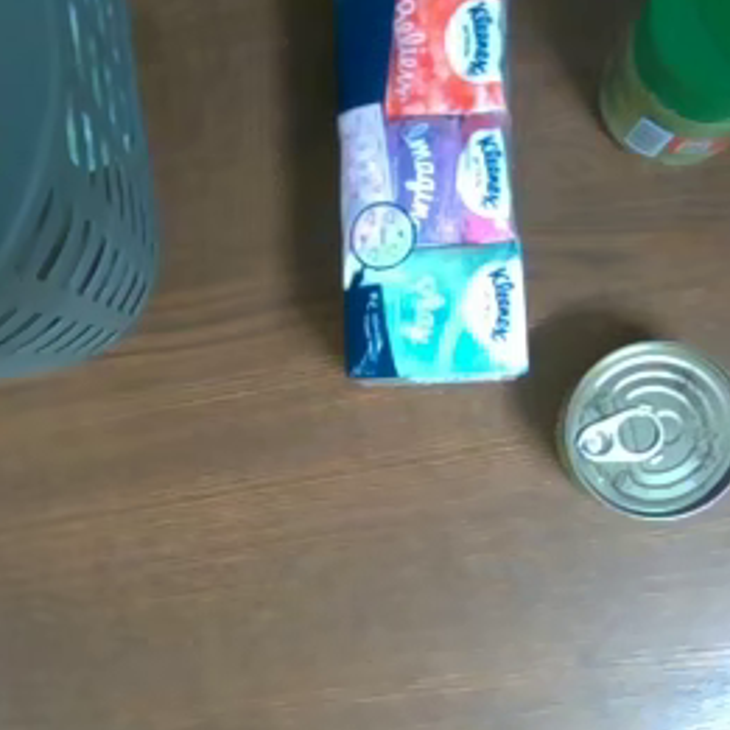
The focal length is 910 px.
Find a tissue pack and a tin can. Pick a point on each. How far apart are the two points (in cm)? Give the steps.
Tissue pack: at (429, 155), depth ≈ 37.0 cm
Tin can: at (653, 429), depth ≈ 38.4 cm
Difference across the image ≈ 14.8 cm
Depth difference = 38.4 - 37.0 = 1.4 cm
Straight-line distance = sqrt(difference across the image^2 + depth difference^2) = sqrt(14.8^2 + 1.4^2) = 14.9 cm
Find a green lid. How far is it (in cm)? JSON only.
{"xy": [728, 46], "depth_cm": 33.3}
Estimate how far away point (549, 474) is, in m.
0.419
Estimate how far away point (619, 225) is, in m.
0.417
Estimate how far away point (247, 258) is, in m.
0.438
